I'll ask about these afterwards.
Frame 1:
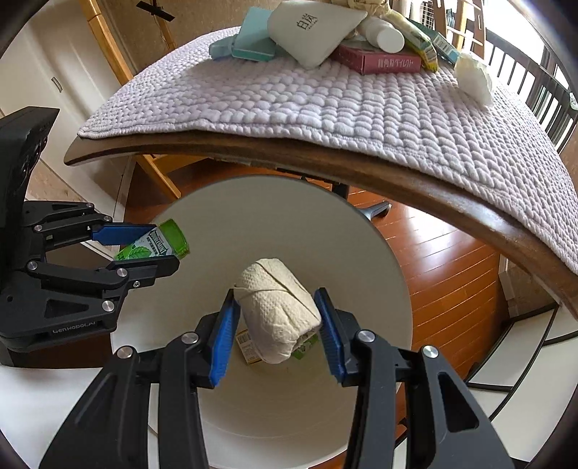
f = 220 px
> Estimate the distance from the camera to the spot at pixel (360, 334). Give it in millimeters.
76
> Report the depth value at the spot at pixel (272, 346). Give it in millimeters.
94
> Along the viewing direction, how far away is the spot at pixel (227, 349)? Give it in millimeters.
84
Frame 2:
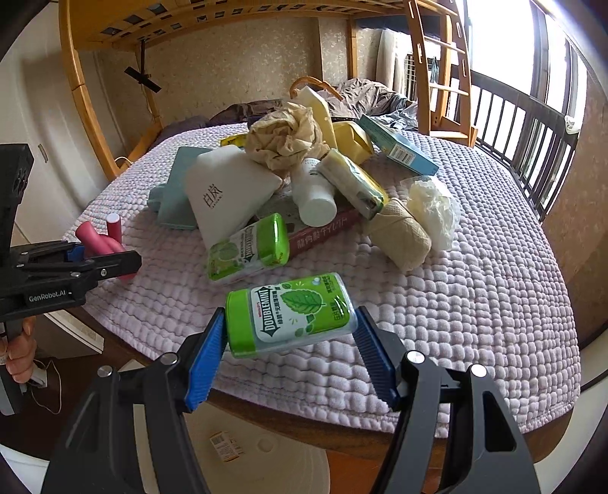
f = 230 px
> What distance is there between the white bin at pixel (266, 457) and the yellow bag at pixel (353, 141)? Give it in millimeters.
565
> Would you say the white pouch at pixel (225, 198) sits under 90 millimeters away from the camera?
No.
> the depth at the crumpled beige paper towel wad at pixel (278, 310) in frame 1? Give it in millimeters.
96
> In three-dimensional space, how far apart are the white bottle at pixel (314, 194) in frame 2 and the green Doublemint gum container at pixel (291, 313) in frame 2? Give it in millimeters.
87
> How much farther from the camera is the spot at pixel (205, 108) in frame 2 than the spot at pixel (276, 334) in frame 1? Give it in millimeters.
1809
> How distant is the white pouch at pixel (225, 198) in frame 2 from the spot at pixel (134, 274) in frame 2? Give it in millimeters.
125
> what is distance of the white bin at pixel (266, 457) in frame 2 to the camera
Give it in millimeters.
358
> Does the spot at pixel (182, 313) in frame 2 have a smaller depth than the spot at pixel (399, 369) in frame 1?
No.
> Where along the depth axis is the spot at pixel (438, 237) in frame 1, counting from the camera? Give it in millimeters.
1125
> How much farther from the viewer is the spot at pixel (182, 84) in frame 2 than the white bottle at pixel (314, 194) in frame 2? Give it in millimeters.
1473
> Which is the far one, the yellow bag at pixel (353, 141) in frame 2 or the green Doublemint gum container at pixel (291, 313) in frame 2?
yellow bag
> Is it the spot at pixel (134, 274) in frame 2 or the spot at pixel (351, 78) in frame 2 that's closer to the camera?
spot at pixel (134, 274) in frame 2
